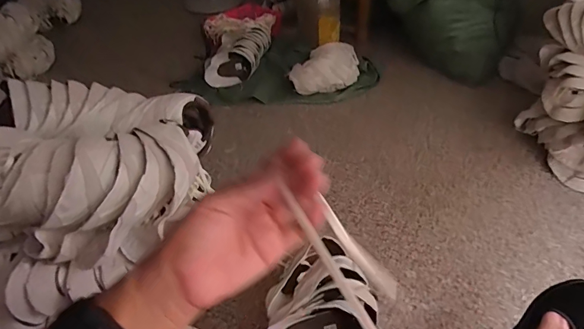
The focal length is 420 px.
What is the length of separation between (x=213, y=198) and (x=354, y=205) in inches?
34.82

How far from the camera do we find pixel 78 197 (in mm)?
585

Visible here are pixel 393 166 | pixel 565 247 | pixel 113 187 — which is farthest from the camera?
pixel 393 166

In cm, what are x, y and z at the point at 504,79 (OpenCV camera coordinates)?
(85.1, -34.2, 167.4)

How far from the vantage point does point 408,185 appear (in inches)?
47.97

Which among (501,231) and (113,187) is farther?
(501,231)

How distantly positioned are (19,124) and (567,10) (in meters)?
1.33

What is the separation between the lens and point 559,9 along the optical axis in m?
1.17

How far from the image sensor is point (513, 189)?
118.6 cm

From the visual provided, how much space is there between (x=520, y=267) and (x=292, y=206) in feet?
2.91

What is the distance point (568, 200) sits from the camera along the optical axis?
1135 mm

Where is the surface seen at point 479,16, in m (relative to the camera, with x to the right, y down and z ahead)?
(0.688, -0.544, 1.532)

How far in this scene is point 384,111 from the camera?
1508 millimetres

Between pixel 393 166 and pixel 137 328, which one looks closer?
pixel 137 328

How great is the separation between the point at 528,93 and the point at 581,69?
478 millimetres

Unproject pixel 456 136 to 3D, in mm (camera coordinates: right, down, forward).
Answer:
(548, -94, 1394)

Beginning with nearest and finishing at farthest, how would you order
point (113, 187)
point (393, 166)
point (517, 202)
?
point (113, 187) < point (517, 202) < point (393, 166)

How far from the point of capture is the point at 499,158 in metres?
1.30

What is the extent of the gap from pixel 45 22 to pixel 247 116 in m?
1.15

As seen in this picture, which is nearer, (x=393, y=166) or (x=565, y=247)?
(x=565, y=247)

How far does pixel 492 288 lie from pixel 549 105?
1.908ft

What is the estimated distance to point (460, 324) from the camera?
0.88 meters

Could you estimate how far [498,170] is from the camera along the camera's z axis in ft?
4.13
